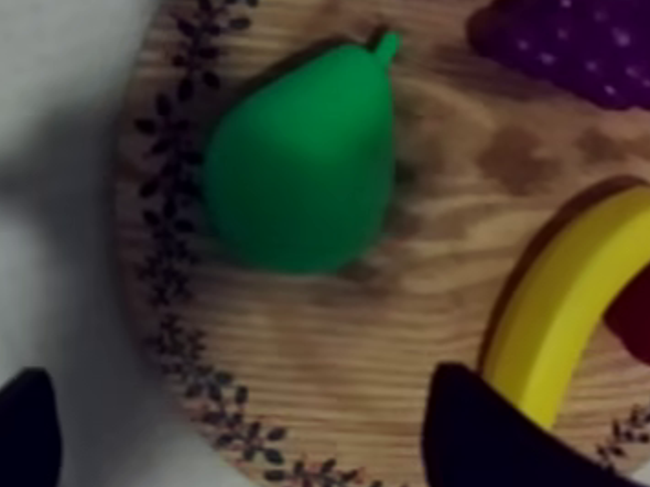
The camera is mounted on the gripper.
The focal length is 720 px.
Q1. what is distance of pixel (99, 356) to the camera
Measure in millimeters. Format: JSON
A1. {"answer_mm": 265}

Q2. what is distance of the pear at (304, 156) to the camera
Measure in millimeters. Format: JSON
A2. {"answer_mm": 215}

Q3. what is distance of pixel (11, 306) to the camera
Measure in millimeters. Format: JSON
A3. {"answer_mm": 255}

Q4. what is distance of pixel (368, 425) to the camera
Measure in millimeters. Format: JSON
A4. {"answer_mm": 287}

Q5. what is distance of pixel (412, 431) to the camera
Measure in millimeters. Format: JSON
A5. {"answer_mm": 291}

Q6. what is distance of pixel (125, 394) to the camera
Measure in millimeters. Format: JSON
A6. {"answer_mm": 271}

